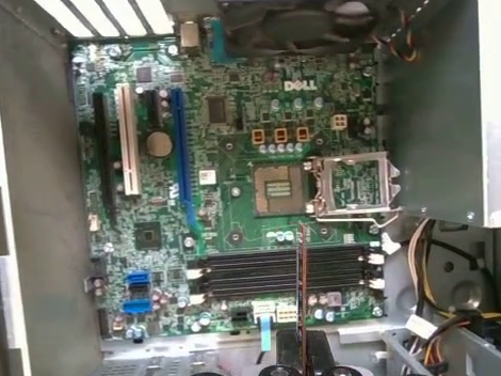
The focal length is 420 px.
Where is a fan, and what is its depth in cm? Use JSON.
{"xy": [309, 11], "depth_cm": 22.8}
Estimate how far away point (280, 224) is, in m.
0.356
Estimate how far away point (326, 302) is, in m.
0.360
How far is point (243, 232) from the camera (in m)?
0.355
